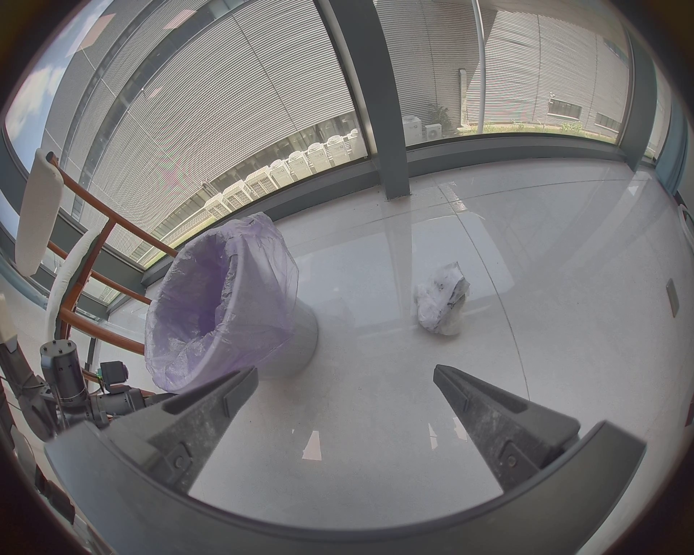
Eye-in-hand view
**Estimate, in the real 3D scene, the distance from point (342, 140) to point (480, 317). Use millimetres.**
554 millimetres

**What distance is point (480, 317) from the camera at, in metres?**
0.284 metres

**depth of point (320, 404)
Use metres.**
0.305 metres

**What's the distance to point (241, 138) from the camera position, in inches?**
16.3 inches

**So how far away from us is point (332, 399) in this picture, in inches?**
12.0 inches

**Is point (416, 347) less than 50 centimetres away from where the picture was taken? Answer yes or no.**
Yes

